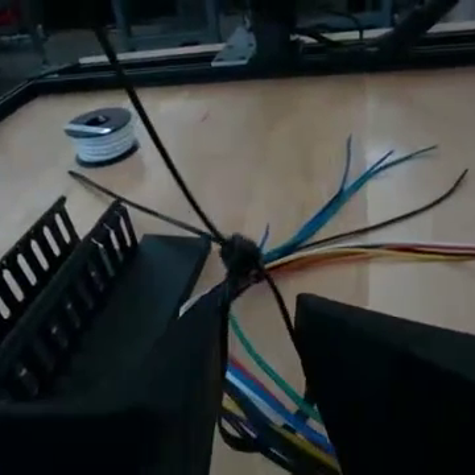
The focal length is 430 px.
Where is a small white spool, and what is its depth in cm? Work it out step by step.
Location: (99, 131)
Endpoints: (74, 144), (134, 129)
Size in the image = √((134 - 74)² + (144 - 129)²) = 62 px
Physical size ≈ 6.1 cm
Depth = focal length × physical size / size in the image = 430 × 6.1 / 62 = 42.3 cm
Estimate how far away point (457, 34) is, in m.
0.50
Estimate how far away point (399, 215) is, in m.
0.29
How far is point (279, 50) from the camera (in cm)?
52.8
